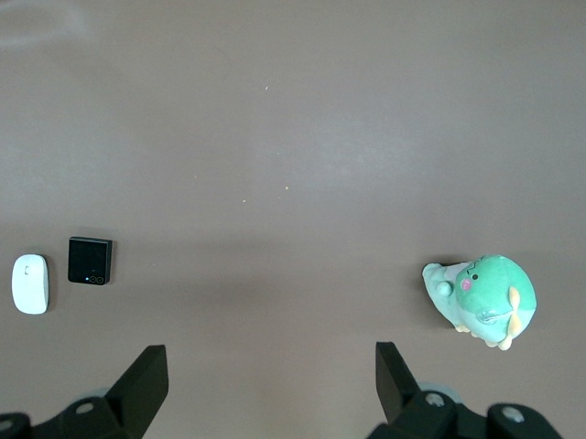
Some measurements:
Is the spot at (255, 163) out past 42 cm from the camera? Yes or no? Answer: Yes
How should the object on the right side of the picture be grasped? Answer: It should be gripped gently around its body, as it is a soft plush toy that may deform under pressure.
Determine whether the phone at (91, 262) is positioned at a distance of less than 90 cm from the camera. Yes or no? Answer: Yes
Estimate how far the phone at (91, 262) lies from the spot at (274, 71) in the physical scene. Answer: 47.5 cm
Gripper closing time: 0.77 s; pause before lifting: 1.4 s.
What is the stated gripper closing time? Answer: The stated gripper closing time is 0.77 s.
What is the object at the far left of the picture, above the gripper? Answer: It is a white computer mouse.
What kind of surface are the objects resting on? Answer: A smooth, plain grey surface.
